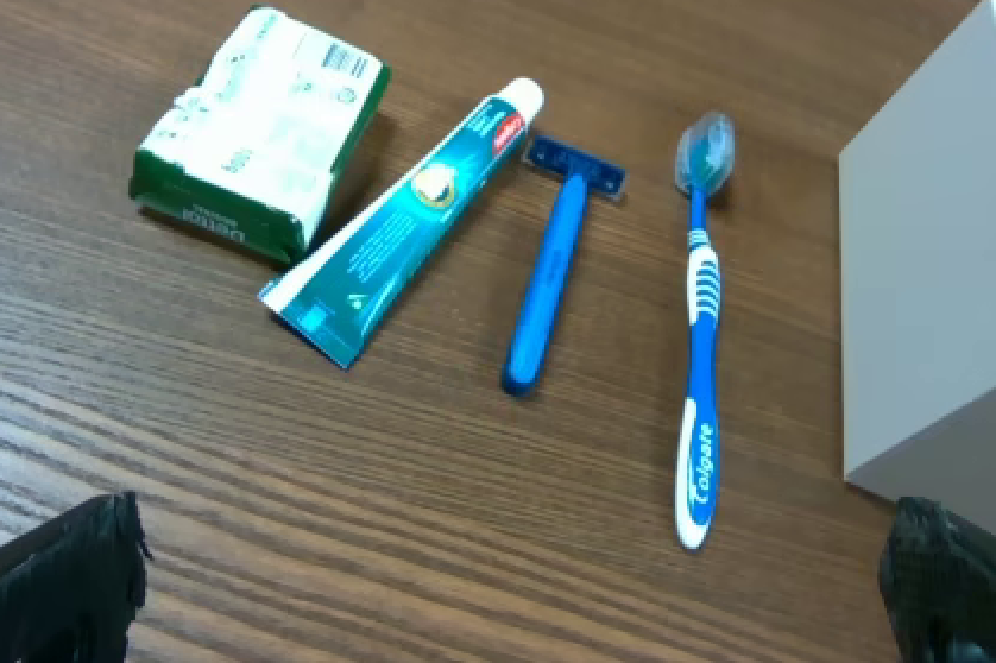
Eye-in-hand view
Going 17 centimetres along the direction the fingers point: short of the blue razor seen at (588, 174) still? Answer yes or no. yes
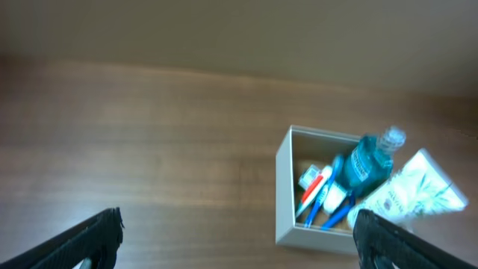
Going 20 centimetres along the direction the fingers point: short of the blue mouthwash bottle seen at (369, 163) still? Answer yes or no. yes
